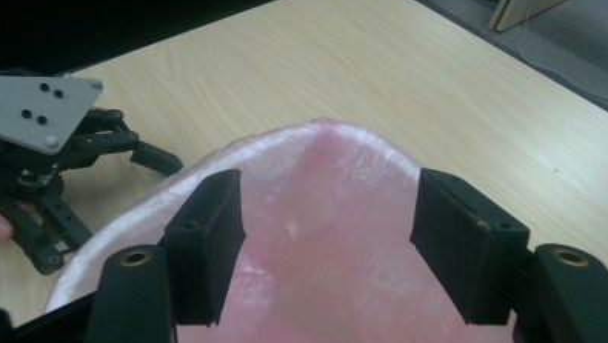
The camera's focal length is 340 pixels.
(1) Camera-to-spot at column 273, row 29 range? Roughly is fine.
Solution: 433 millimetres.
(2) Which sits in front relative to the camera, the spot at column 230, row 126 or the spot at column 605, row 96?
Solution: The spot at column 230, row 126.
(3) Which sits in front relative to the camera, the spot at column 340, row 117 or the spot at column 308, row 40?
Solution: The spot at column 340, row 117.
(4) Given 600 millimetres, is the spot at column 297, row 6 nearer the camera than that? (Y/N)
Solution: Y.
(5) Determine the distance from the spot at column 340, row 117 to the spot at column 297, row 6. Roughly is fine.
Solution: 215 millimetres.
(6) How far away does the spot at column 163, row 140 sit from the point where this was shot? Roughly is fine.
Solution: 329 millimetres.
